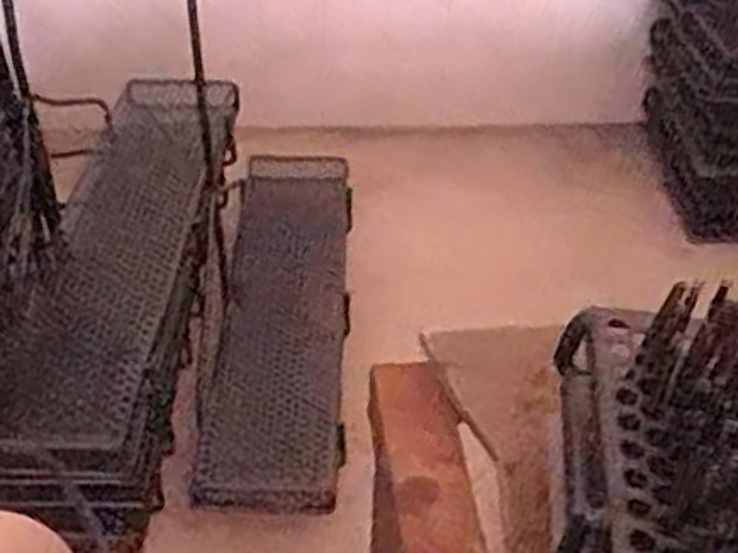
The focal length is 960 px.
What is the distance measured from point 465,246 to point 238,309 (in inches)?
18.25

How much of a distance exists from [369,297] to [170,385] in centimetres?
53.1

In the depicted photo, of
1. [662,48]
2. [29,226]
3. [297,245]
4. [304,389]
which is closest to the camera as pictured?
[29,226]

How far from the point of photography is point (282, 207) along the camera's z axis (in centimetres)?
139.7

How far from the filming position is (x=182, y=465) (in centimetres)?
104.3

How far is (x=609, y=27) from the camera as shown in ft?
5.216

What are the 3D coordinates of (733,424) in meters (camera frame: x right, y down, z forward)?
(0.116, 0.047, 0.310)

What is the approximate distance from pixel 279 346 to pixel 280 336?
0.029 metres

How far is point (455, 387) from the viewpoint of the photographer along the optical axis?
481 mm

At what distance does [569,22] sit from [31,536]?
146.4 cm

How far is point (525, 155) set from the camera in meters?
1.587

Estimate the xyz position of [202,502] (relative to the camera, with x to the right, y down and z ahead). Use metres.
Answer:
(-0.181, 0.247, 1.044)

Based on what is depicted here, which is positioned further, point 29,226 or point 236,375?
point 236,375

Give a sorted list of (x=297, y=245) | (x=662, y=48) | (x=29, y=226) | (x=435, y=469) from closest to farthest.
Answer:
(x=435, y=469)
(x=29, y=226)
(x=297, y=245)
(x=662, y=48)

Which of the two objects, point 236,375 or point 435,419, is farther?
point 236,375

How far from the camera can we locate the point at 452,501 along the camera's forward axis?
438 mm

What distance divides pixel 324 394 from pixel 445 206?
0.516 meters

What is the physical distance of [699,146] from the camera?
1.515 metres

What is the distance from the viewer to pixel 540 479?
427 mm

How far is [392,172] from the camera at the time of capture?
5.275ft

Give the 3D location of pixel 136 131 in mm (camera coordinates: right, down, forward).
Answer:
(-301, -188, 1241)

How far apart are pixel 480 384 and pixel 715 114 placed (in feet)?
3.700
